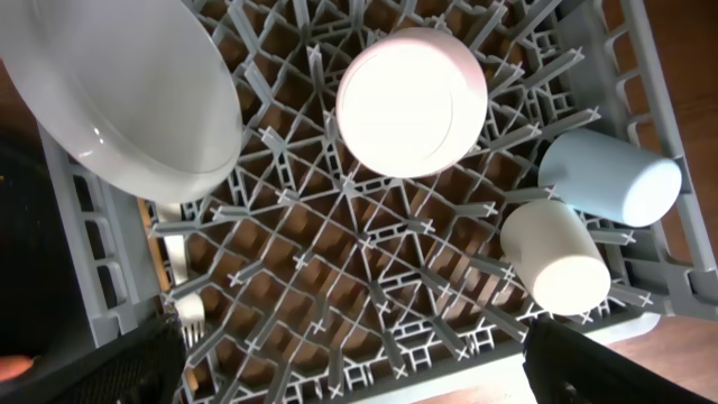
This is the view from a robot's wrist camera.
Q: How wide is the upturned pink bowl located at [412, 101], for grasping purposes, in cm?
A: roughly 11.2 centimetres
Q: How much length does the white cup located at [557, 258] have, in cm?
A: roughly 10.0 centimetres
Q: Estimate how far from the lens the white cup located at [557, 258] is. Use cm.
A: roughly 27.8 centimetres
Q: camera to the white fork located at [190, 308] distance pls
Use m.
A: roughly 0.344 metres
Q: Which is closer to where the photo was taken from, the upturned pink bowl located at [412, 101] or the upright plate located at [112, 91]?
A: the upright plate
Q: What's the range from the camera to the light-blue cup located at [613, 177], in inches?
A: roughly 11.5 inches
